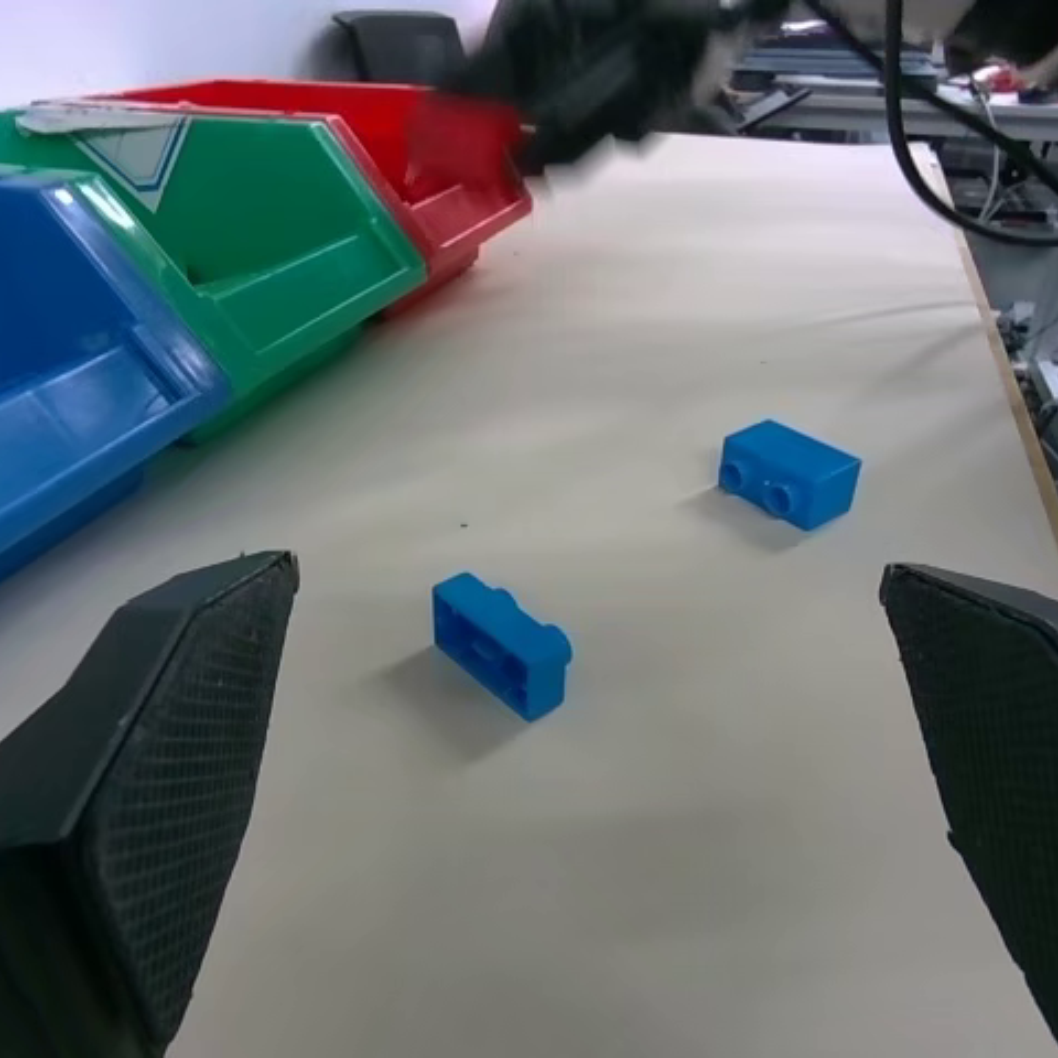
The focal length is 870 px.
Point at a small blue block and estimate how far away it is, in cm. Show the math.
Pixel: (514, 655)
Endpoints: (434, 587), (563, 691)
Span in pixels = √((563 − 434)² + (691 − 587)²) = 166 px
Physical span ≈ 3.4 cm
Depth = focal length × physical span ÷ span in pixels = 870 × 3.4 ÷ 166 = 17.8 cm
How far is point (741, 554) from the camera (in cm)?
21.8
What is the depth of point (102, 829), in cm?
5.8
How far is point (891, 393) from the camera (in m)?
0.300
